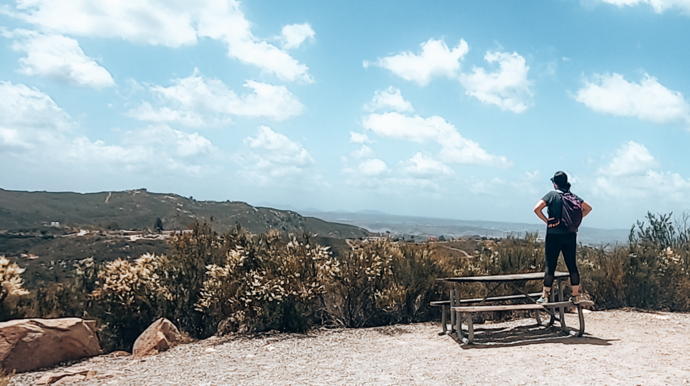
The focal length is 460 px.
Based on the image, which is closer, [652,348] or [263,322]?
[652,348]

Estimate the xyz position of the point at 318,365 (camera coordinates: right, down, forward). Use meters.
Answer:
(-0.34, 2.18, 5.80)

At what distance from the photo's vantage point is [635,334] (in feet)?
23.1

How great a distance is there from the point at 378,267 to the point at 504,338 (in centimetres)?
257

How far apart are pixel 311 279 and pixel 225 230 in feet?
15.2

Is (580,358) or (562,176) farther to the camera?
(562,176)

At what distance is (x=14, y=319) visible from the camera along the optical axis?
7980 mm

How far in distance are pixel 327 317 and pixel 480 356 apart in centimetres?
350

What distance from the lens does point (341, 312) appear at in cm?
860

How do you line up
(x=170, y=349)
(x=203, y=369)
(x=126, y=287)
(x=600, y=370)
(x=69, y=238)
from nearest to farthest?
(x=600, y=370)
(x=203, y=369)
(x=170, y=349)
(x=126, y=287)
(x=69, y=238)

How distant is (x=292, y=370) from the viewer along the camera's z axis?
18.5ft

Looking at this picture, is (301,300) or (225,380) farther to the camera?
(301,300)

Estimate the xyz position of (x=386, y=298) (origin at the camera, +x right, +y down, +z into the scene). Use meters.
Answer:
(0.75, 1.92, 8.39)

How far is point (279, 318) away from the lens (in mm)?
7887

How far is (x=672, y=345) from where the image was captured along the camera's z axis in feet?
20.6

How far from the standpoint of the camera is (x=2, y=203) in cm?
7131

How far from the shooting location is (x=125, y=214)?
7525 cm

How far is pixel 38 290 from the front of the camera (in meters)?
9.27

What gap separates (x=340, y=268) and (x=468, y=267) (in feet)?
9.47

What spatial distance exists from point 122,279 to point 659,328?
9.75m

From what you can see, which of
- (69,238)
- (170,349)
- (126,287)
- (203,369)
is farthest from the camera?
(69,238)

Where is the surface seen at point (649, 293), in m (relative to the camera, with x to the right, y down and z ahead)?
(6.59, 2.17, 9.94)

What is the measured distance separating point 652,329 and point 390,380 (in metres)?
5.13
